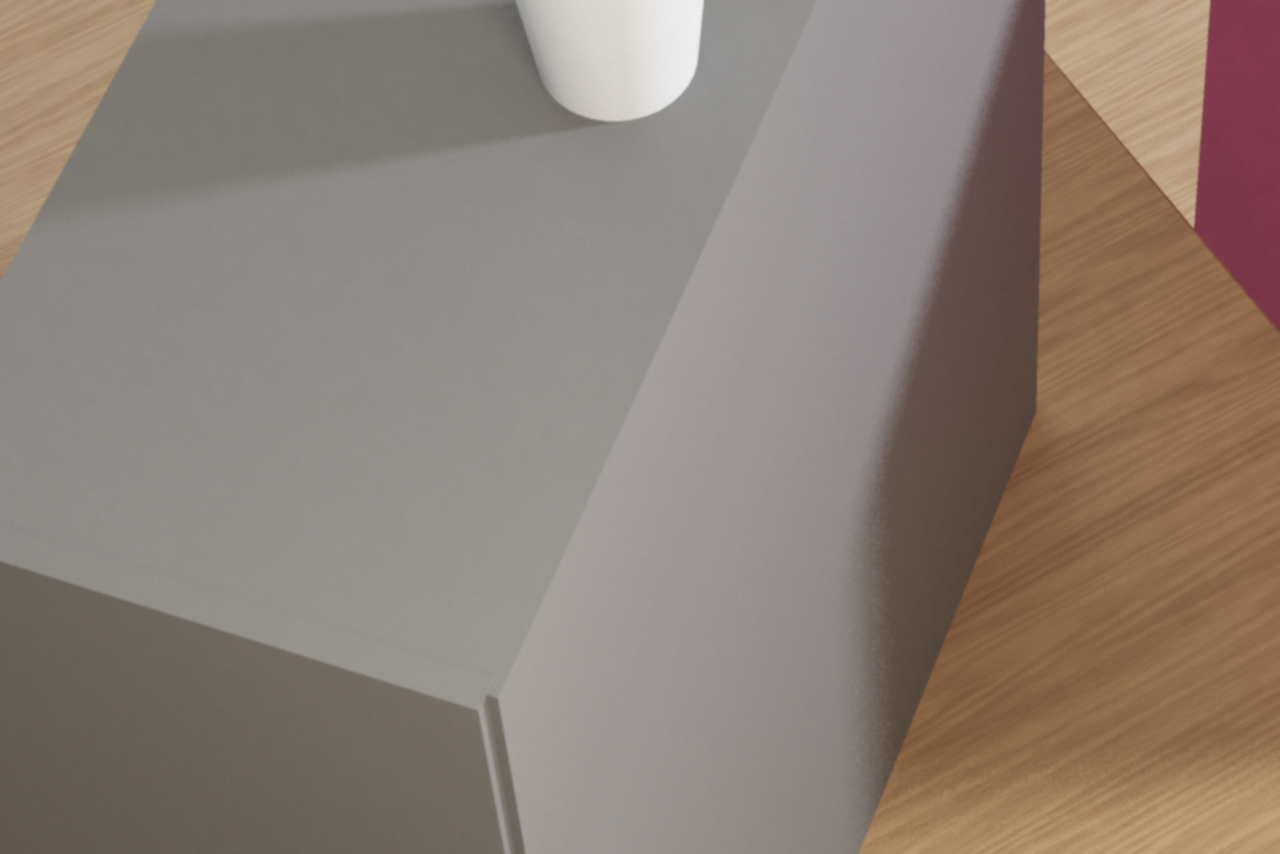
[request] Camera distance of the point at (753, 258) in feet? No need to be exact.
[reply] Around 4 ft.
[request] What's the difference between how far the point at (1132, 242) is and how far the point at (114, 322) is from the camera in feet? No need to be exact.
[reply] Roughly 2 ft.
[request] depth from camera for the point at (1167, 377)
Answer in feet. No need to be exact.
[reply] Approximately 6 ft.
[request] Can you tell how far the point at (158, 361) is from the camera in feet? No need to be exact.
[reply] It's roughly 4 ft from the lens.
